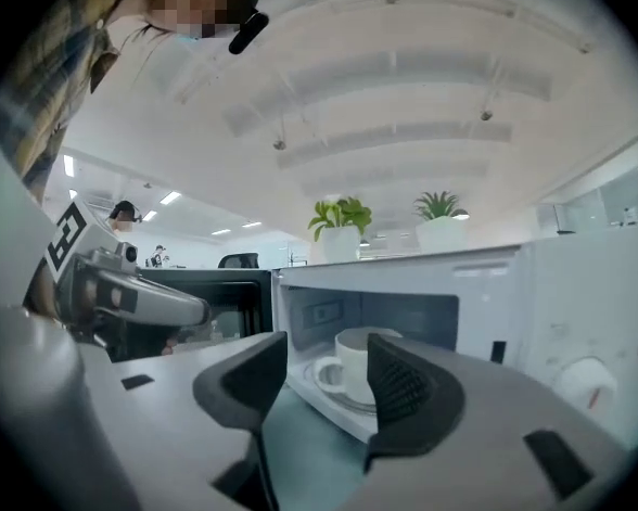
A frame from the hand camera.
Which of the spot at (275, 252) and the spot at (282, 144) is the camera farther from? My answer is the spot at (275, 252).
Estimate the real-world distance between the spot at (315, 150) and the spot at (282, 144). They're about 1.28 m apart.
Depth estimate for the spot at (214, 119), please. The depth is 2.10 m.
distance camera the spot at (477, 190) Looks like 3.30 m.
